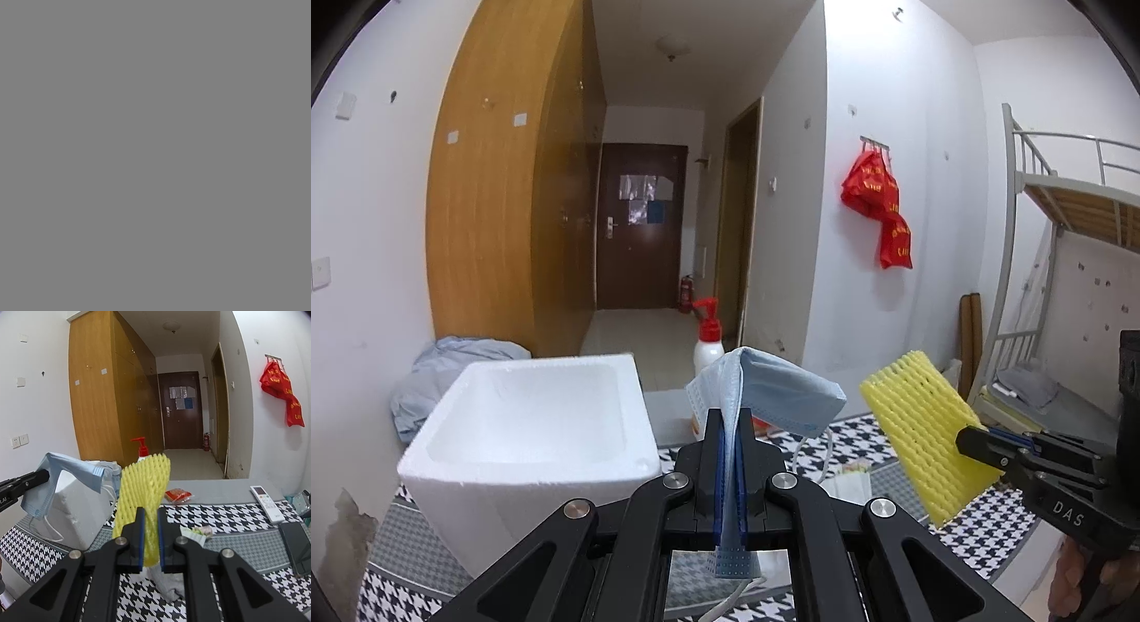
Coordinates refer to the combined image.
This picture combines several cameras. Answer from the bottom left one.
Q: How much is the distance from the foam box located at <79, 514> to the houndstooth cloth located at <224, 516> in m? Number only.
A: 0.354
Q: How far does the foam box located at <79, 514> lie from the point of view of this shot in m? Number only.
A: 0.274
Q: Find the distance between the red packet located at <177, 495> and the camera. (in m) Number only.
A: 0.443
